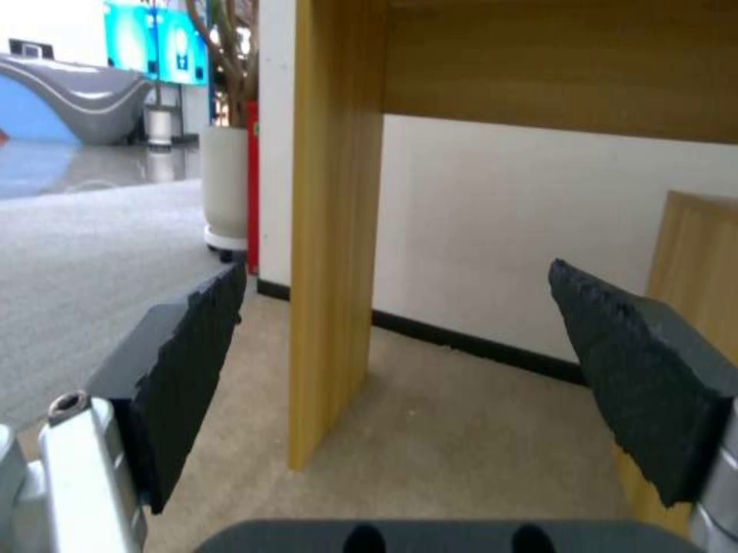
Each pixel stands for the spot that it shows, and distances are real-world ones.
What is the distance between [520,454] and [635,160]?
29.63 inches

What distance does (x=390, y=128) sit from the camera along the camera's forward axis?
1344 millimetres

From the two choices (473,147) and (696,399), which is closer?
(696,399)

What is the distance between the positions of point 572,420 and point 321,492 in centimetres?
77.7

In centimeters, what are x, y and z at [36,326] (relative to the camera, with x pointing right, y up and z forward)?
(-90.7, -10.4, 101.1)

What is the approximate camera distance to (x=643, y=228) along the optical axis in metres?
1.149

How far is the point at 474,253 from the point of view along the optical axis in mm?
1350

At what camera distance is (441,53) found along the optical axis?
0.951 meters

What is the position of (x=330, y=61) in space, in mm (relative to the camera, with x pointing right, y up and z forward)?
(-75, 296, 692)

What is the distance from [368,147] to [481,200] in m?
0.534

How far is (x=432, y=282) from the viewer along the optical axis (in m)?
1.426

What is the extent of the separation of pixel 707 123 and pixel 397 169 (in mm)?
857

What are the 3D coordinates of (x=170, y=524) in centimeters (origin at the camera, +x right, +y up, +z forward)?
(-34.6, -32.3, 64.3)

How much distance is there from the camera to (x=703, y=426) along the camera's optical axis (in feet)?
0.240

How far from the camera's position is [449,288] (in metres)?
1.410

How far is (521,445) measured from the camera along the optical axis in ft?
3.239

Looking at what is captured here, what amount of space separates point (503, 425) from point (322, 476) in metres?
0.533

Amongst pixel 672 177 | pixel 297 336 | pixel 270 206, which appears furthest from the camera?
pixel 270 206

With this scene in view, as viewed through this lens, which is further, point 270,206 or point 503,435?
point 270,206

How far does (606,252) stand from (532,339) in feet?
1.055

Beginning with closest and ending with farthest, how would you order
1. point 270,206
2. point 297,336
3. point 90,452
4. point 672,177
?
1. point 90,452
2. point 297,336
3. point 672,177
4. point 270,206

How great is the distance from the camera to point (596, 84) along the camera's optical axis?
0.850m

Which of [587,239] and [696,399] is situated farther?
[587,239]
